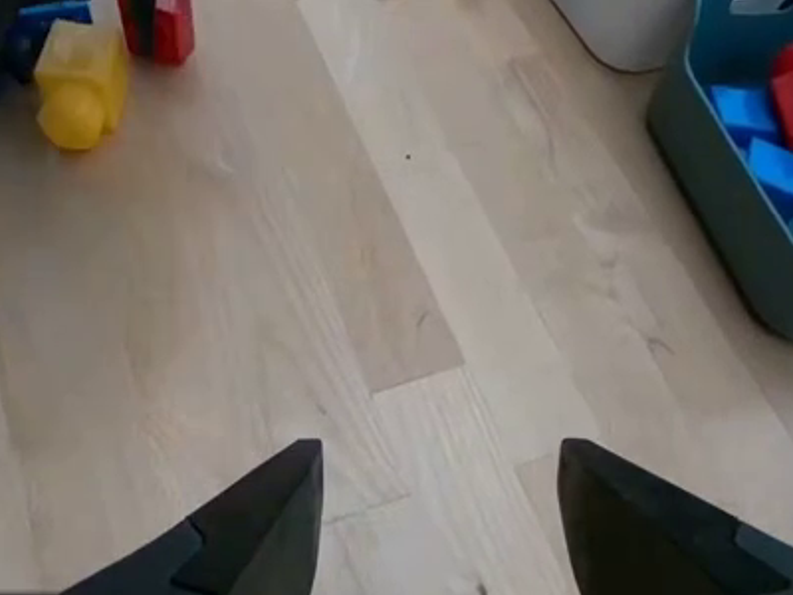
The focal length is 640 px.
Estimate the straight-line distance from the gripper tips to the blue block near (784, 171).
Around 329mm, I'd say.
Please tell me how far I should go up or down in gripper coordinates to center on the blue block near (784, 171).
The gripper should go 28mm up.
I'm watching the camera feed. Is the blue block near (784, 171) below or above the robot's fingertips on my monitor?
The blue block near (784, 171) appears above the robot's fingertips in the image.
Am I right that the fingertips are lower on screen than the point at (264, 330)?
Yes.
